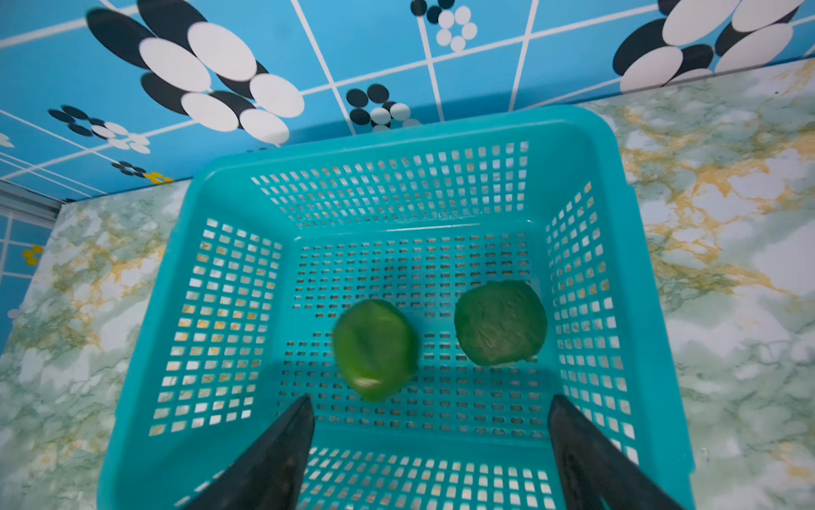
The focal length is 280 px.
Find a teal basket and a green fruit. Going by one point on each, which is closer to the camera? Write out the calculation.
Teal basket: pixel (403, 216), depth ≈ 30.1 cm
Green fruit: pixel (375, 337), depth ≈ 23.2 cm
Compare the depths: 23.2 < 30.1
Closer: green fruit
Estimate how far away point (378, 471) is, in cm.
21.1
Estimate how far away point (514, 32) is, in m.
0.278
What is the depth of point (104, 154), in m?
0.403
